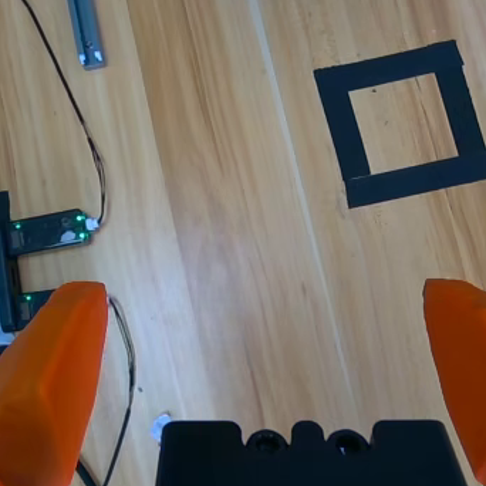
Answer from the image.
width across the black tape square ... 10 centimetres
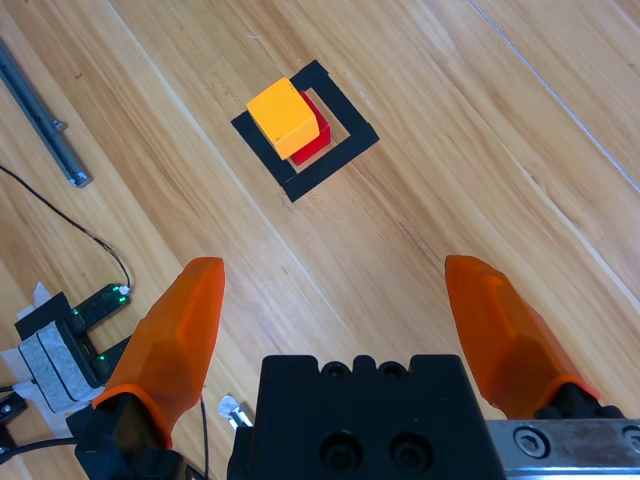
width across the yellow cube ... 4 centimetres
